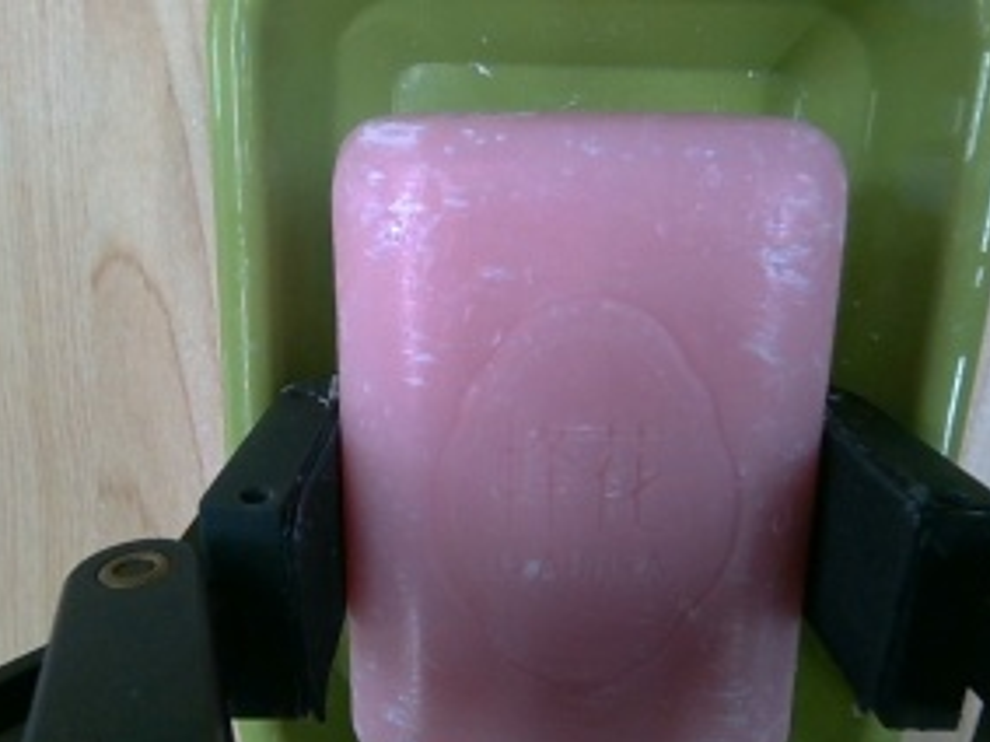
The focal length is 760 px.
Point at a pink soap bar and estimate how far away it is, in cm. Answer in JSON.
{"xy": [592, 257], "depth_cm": 6.9}
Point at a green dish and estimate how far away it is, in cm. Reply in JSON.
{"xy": [900, 71], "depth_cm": 9.4}
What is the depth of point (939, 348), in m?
0.092
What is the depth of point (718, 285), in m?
0.069
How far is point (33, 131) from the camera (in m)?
0.130
